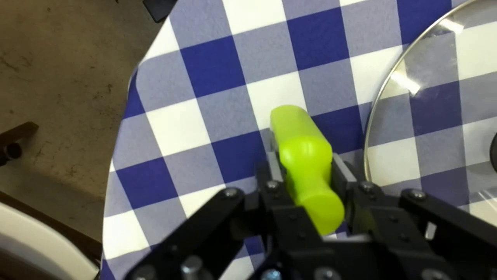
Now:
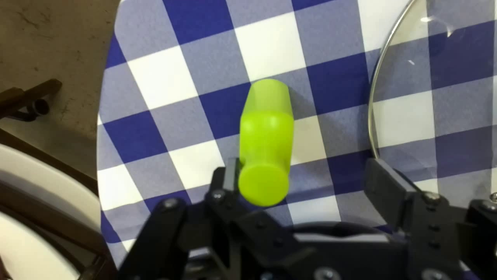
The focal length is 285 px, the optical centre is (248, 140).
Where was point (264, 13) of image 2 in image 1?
[272, 72]
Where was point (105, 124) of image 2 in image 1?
[117, 171]
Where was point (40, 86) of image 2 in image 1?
[15, 130]
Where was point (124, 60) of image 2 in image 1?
[143, 111]
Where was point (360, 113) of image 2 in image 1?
[355, 157]
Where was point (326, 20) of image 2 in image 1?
[325, 79]
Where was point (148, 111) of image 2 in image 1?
[162, 158]
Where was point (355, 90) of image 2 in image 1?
[351, 136]
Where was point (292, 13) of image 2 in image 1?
[296, 72]
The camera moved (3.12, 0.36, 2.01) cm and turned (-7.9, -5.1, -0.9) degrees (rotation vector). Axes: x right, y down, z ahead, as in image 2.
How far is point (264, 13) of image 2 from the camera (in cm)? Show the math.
Same point in image 1: (272, 72)
Lens distortion: small
With the camera's turn undone = (272, 72) rotated by (7.9, 5.1, 0.9) degrees = (301, 28)
Shift in x = 301 - 264 = 37 px
Pixels from centre = 301 - 248 = 53 px
Depth = (focal length * move right - pixels from centre * move ahead) / shift = (285 * 3.12 - 53 * 2.01) / 37 = (889.2 - 106.53) / 37 = 782.67 / 37 = 21.2 cm
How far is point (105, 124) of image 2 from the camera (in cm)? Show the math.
Same point in image 1: (117, 171)
Lens distortion: small
With the camera's turn undone = (117, 171) rotated by (7.9, 5.1, 0.9) degrees = (147, 129)
Shift in x = 147 - 105 = 42 px
Pixels from centre = 147 - 248 = -101 px
Depth = (focal length * move right - pixels from centre * move ahead) / shift = (285 * 3.12 - (-101) * 2.01) / 42 = (889.2 - (-203.01)) / 42 = 1092.21 / 42 = 26.0 cm
